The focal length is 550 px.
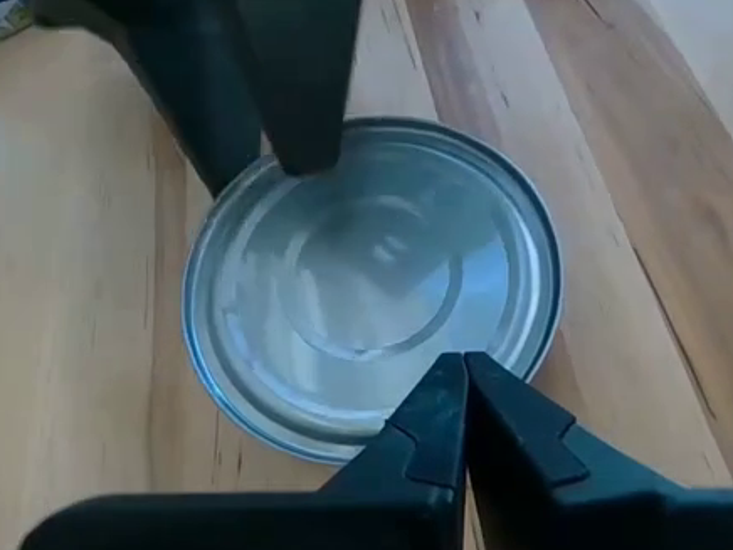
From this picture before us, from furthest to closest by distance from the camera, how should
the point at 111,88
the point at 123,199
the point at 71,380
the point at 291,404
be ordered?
1. the point at 111,88
2. the point at 123,199
3. the point at 71,380
4. the point at 291,404

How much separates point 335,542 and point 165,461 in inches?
4.04

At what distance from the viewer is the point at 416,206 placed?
0.416ft

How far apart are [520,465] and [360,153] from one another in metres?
0.085

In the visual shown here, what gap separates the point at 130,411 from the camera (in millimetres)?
133

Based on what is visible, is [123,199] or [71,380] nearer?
[71,380]

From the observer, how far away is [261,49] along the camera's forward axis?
0.107m

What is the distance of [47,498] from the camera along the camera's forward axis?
12.8 cm

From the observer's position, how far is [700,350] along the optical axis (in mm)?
110

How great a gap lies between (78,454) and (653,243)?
14.2cm

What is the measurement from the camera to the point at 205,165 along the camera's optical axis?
5.62 inches

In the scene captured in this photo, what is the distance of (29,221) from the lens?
16.2 centimetres

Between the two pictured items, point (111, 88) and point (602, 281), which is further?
point (111, 88)

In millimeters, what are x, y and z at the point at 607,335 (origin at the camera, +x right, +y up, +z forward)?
(53, -13, 114)

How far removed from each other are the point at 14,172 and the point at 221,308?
97 mm

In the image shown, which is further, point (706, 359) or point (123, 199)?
point (123, 199)

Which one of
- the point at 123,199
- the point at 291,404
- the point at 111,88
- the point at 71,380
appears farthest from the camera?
the point at 111,88

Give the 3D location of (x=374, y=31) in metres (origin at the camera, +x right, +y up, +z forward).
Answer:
(0.003, 0.077, 0.173)

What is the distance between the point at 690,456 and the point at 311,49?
11.1cm

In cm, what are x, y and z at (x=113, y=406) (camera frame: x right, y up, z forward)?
(-5.9, -3.1, 13.4)

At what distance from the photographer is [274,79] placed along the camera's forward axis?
0.364ft

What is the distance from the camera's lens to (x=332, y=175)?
12.9 centimetres

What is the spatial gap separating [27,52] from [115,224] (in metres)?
0.085
